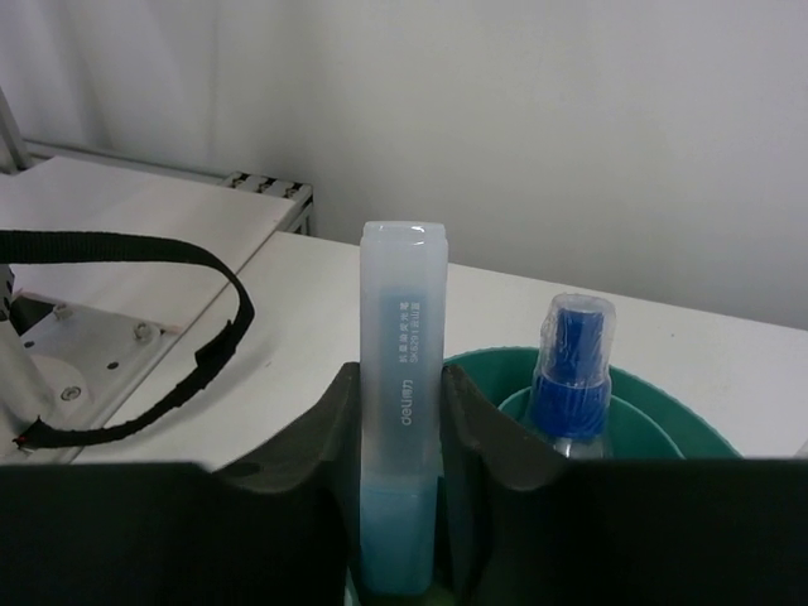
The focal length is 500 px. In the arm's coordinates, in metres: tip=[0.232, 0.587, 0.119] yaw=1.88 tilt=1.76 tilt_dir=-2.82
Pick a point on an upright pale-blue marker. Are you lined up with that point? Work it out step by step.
Upright pale-blue marker: at (402, 328)
Where the gripper would land if lowered vertically: (403, 381)
Offset right in the image ≈ -0.002 m
Offset up in the image ≈ -0.003 m
Image right, in the arm's axes = (cos(yaw), sin(yaw)) = (cos(1.88), sin(1.88)) = (-0.304, 0.953)
Image up, in the arm's axes = (-sin(yaw), cos(yaw)) = (-0.953, -0.304)
Move = offset right * image right + offset up * image up = -0.002 * (-0.304, 0.953) + (-0.003) * (-0.953, -0.304) = (0.003, -0.001) m
Goal = tip + move = (0.232, 0.587) + (0.003, -0.001) = (0.235, 0.586) m
Length of the move = sqrt(0.003^2 + (-0.001)^2) = 0.003 m
Lined up (within 0.02 m)? 0.003 < 0.02, so yes
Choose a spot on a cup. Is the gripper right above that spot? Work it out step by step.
Cup: at (657, 414)
Where the gripper would land if lowered vertically: (403, 381)
Offset right in the image ≈ 0.112 m
Offset up in the image ≈ 0.033 m (as if seen from straight overhead; perspective puts the point's pixel below the landing spot)
Image right, in the arm's axes = (cos(yaw), sin(yaw)) = (cos(1.88), sin(1.88)) = (-0.304, 0.953)
Image up, in the arm's axes = (-sin(yaw), cos(yaw)) = (-0.953, -0.304)
Move = offset right * image right + offset up * image up = 0.112 * (-0.304, 0.953) + 0.033 * (-0.953, -0.304) = (-0.065, 0.097) m
Goal = tip + move = (0.232, 0.587) + (-0.065, 0.097) = (0.167, 0.684) m
Length of the move = sqrt((-0.065)^2 + 0.097^2) = 0.117 m
Lined up (within 0.02 m)? 0.117 >= 0.02, so no
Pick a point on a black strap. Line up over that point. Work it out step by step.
Black strap: at (210, 365)
Where the gripper would land if lowered vertically: (403, 381)
Offset right in the image ≈ -0.099 m
Offset up in the image ≈ 0.094 m
Image right, in the arm's axes = (cos(yaw), sin(yaw)) = (cos(1.88), sin(1.88)) = (-0.304, 0.953)
Image up, in the arm's axes = (-sin(yaw), cos(yaw)) = (-0.953, -0.304)
Move = offset right * image right + offset up * image up = -0.099 * (-0.304, 0.953) + 0.094 * (-0.953, -0.304) = (-0.059, -0.123) m
Goal = tip + move = (0.232, 0.587) + (-0.059, -0.123) = (0.173, 0.464) m
Length of the move = sqrt((-0.059)^2 + (-0.123)^2) = 0.136 m
Lined up before the move (within 0.02 m)? 0.136 >= 0.02, so no
